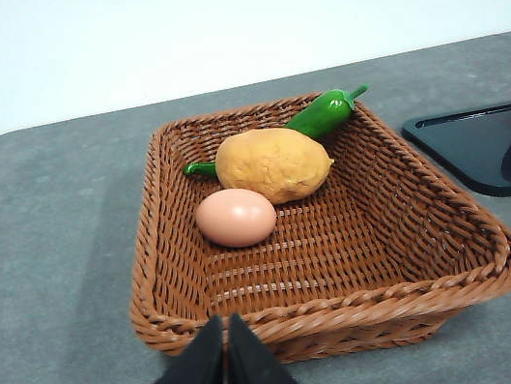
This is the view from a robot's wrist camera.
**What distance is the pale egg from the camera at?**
31.1 cm

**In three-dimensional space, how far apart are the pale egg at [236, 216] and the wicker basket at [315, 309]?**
12.3 cm

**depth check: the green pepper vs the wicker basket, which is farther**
the green pepper

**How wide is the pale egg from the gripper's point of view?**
5.9 cm

